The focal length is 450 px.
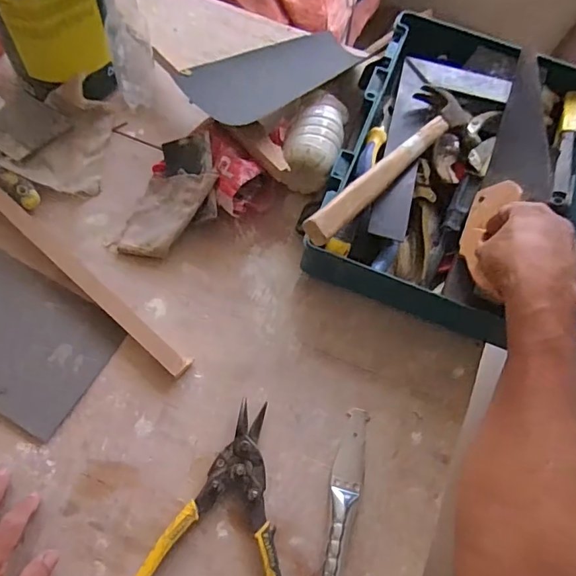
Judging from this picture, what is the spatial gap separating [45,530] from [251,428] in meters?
0.255

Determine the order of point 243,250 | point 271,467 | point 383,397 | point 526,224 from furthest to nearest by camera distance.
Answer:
point 243,250 > point 383,397 > point 271,467 > point 526,224

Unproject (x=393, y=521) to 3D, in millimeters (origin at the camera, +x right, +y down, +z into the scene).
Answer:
(116, 268, 497)

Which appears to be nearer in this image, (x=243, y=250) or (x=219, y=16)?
(x=243, y=250)

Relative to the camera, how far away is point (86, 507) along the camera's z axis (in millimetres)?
455

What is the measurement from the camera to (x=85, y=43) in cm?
62.4

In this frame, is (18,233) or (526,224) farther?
(18,233)

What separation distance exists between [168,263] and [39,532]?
353 mm

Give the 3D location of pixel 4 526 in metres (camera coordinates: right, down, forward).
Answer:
(-0.284, 0.239, 0.394)

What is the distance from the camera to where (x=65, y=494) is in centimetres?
45.6

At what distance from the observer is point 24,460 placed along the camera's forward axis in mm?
461

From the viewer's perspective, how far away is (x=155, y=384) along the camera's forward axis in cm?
52.1

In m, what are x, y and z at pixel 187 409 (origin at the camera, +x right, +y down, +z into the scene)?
(-0.123, 0.149, 0.517)

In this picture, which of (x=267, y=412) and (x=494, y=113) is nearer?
(x=267, y=412)

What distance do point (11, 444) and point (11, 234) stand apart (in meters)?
0.273

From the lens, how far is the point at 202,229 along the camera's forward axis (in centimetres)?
62.1

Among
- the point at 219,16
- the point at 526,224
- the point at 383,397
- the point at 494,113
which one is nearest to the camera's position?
the point at 526,224

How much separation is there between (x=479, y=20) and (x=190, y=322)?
4.685 feet

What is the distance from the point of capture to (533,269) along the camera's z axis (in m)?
0.405

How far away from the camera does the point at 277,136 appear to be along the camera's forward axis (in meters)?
0.625

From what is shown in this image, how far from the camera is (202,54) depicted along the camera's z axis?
2.521 feet

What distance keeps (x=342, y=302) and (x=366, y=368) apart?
0.092m

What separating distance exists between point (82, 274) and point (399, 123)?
459 mm
